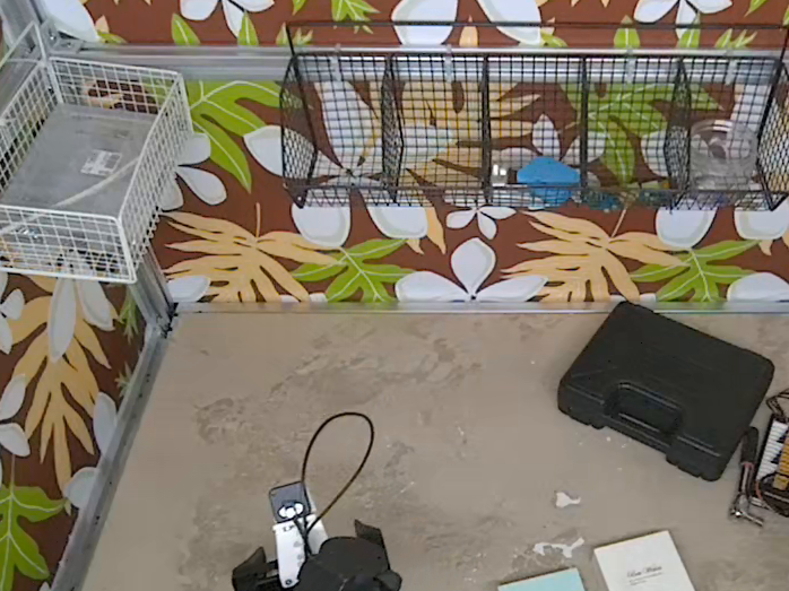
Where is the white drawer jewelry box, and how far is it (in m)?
(646, 578), 0.924 m
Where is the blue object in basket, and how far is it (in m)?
(548, 180), 0.956 m
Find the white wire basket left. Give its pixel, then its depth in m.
(62, 171), 0.863 m
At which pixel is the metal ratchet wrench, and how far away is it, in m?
(746, 506), 1.003 m
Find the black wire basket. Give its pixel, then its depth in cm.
(416, 118), 100.1 cm
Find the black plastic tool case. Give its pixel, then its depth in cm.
(691, 394), 106.4 cm
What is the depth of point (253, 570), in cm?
76.1
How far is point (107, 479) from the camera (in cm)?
109.8
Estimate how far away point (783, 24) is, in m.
0.93
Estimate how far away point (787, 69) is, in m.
0.92
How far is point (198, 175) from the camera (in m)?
1.09
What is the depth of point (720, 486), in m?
1.03
